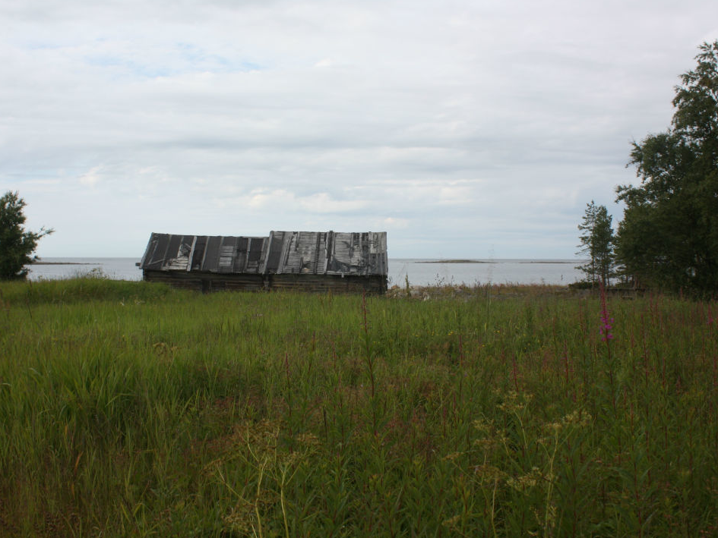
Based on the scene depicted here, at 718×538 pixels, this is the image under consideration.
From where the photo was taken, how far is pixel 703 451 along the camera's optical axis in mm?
3329

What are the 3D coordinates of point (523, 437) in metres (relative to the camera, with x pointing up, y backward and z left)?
(-1.12, -3.54, -1.08)

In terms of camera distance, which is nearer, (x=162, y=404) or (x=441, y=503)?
(x=441, y=503)

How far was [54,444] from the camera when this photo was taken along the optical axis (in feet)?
13.2

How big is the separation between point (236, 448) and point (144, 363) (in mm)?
2058

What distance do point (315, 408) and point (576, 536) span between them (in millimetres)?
2096

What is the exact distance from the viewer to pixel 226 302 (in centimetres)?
1254

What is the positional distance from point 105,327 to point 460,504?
6.61m

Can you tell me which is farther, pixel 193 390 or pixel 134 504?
pixel 193 390

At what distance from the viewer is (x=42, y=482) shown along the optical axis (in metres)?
3.58

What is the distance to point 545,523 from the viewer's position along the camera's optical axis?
242cm

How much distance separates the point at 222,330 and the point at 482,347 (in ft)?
12.5

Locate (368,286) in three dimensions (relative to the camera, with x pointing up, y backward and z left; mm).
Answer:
(-685, -20510, -334)

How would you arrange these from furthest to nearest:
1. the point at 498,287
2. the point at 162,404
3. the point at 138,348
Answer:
the point at 498,287
the point at 138,348
the point at 162,404

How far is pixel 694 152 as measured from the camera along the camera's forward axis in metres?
23.3

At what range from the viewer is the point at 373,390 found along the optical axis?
2.87 meters

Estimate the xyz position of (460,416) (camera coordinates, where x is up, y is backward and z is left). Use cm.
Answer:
(-117, -419, -80)

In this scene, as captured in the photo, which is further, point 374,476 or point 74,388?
point 74,388

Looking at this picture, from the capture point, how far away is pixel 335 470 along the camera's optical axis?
280 cm

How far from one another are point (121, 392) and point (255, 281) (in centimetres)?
1671

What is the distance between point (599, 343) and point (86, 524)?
18.5 feet

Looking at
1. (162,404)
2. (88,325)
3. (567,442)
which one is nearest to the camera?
(567,442)

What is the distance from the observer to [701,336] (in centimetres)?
667
